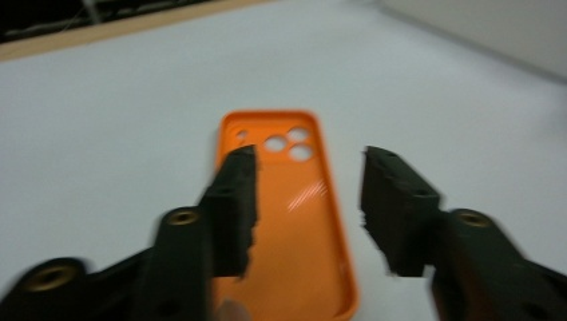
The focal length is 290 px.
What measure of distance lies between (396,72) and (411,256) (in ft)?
0.882

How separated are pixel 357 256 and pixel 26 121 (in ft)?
0.878

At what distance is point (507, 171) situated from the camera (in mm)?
216

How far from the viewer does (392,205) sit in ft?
0.266

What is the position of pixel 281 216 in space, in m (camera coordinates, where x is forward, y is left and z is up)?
(0.180, 0.001, -0.034)

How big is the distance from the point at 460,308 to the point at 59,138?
263 mm

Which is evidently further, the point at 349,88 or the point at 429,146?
the point at 349,88

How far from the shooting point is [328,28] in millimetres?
373

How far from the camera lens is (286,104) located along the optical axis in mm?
258

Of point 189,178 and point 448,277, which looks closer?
point 448,277

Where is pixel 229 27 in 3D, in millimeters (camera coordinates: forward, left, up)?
(362, 68, 167)

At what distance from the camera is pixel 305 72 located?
0.972 feet

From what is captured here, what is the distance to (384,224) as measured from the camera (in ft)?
0.283

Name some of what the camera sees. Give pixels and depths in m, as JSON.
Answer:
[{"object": "orange phone case", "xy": [285, 221], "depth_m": 0.177}]

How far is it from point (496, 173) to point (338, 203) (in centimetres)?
12.7

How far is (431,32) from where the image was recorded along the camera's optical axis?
14.89 inches

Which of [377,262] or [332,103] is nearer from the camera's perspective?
[377,262]

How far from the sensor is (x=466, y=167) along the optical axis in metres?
0.217
